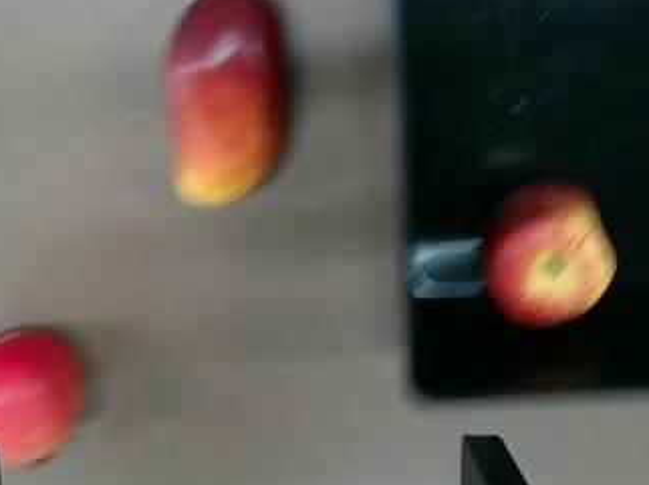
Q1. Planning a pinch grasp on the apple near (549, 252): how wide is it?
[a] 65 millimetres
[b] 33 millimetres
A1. [a]

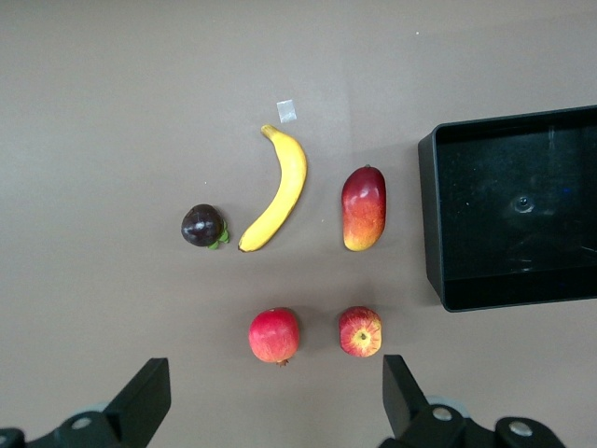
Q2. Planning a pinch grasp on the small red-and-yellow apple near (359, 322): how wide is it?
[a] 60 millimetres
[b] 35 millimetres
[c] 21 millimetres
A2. [a]

